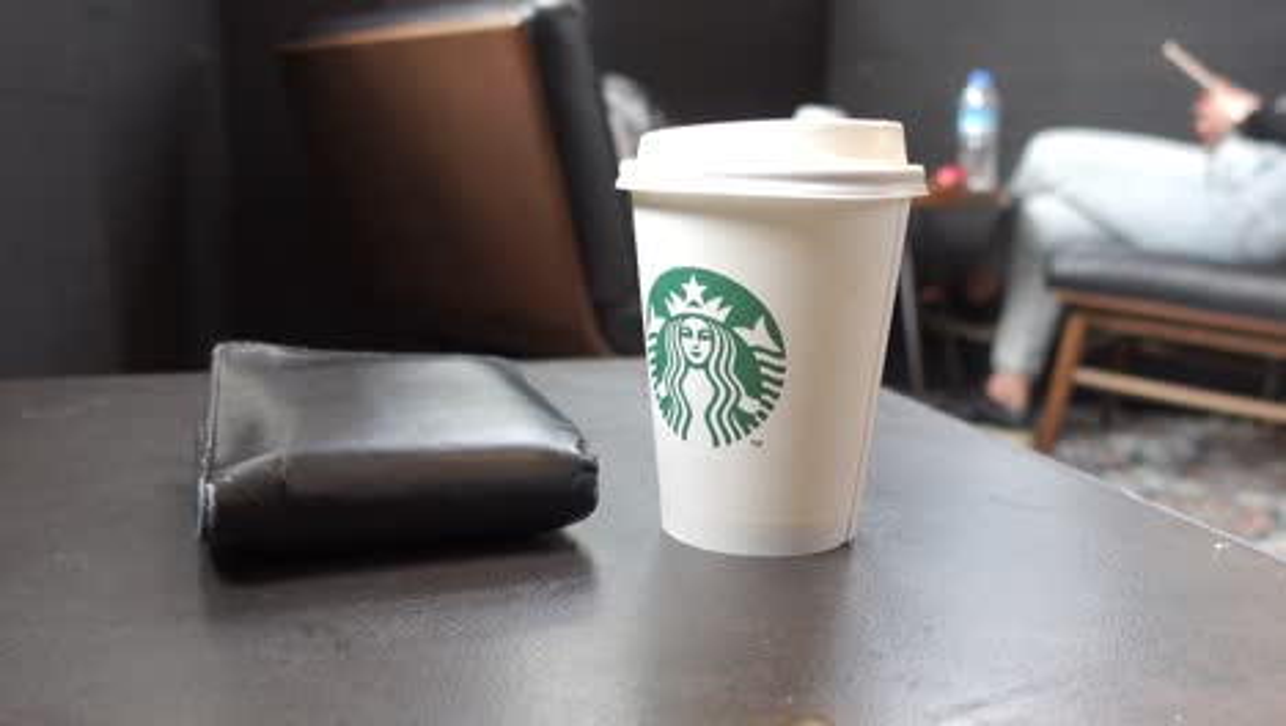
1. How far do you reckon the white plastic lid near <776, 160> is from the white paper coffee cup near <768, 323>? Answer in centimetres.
5.0 centimeters.
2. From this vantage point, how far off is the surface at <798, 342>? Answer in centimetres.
53.0 centimeters.
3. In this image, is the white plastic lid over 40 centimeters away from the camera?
Yes.
